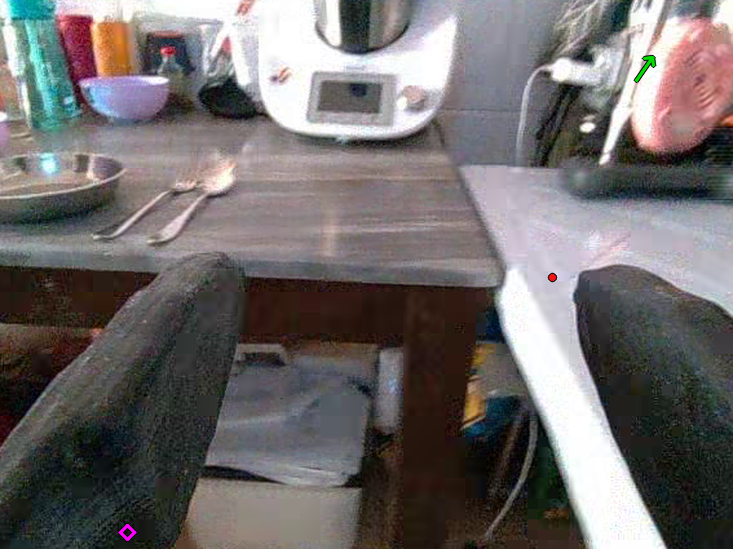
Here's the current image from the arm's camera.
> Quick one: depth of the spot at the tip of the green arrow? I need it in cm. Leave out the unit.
58.8
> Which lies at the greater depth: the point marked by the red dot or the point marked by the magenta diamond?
point marked by the red dot
